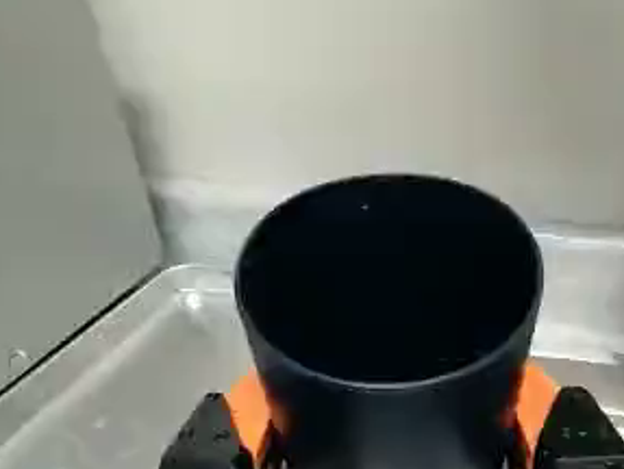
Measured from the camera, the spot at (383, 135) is 47.7 centimetres away.
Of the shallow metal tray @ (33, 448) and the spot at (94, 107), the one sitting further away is the spot at (94, 107).
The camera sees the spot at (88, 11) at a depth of 45.9 centimetres.
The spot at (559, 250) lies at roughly 42.5 centimetres from the camera.
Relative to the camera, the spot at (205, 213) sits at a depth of 57.0 centimetres.
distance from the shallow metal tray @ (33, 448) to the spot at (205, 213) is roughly 26.0 centimetres
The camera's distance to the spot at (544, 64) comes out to 39.2 centimetres.
